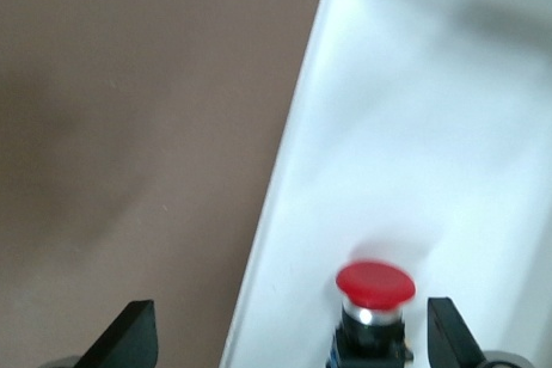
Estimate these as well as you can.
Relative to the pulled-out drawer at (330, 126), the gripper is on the left.
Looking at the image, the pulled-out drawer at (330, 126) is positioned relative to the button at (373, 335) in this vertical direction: up.
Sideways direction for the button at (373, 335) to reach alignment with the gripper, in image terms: left.
